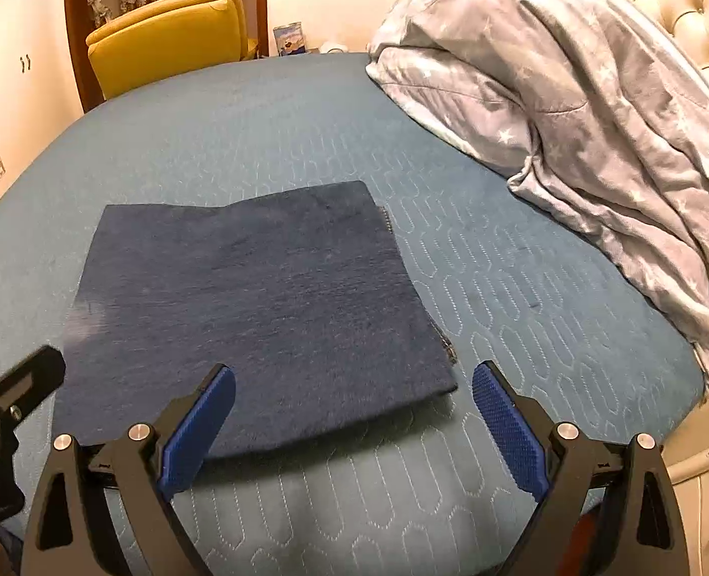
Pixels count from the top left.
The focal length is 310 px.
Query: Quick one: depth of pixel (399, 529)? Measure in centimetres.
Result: 16cm or so.
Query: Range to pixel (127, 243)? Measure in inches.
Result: 11in or so.
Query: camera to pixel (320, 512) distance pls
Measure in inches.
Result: I'd say 6in.
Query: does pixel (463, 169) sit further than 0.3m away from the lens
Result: yep
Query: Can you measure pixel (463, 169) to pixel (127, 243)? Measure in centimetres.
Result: Looks like 49cm.
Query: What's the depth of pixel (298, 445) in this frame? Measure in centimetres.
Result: Roughly 19cm.
